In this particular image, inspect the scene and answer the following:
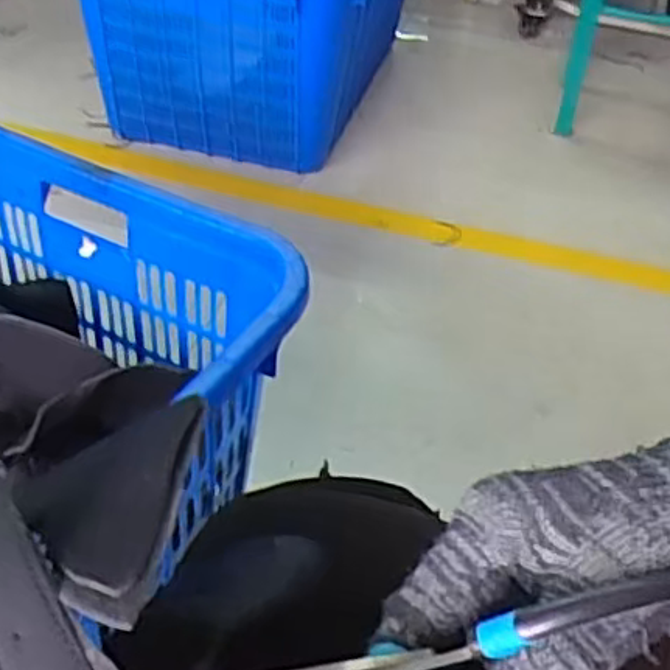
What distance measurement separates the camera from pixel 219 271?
77.9 cm

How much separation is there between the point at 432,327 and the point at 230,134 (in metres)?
0.529

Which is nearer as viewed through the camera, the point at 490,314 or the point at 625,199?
the point at 490,314

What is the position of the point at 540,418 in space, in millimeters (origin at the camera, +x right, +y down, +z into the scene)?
(269, 109, 1154)

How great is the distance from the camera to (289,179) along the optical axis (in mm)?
1509

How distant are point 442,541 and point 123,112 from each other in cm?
136.4

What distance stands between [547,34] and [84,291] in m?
1.539

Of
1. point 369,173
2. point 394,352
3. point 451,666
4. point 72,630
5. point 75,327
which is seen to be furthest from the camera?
point 369,173

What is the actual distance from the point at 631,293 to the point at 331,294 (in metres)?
0.455

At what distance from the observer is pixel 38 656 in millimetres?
246

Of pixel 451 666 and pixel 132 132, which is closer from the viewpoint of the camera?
pixel 451 666

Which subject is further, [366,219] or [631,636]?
[366,219]

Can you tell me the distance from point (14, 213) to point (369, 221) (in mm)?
666

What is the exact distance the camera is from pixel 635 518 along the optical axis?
11.62 inches

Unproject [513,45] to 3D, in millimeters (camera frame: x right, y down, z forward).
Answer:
(416, -672, 1986)

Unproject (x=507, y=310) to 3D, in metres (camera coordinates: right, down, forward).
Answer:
(0.251, -0.037, 1.271)

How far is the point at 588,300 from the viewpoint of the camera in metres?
1.299

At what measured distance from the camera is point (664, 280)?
1339 millimetres

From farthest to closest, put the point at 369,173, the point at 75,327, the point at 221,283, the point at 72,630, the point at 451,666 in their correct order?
1. the point at 369,173
2. the point at 75,327
3. the point at 221,283
4. the point at 451,666
5. the point at 72,630

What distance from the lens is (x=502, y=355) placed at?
1.213 metres

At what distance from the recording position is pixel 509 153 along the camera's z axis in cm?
166.3

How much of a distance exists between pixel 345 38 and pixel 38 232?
2.347ft

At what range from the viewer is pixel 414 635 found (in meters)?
0.294
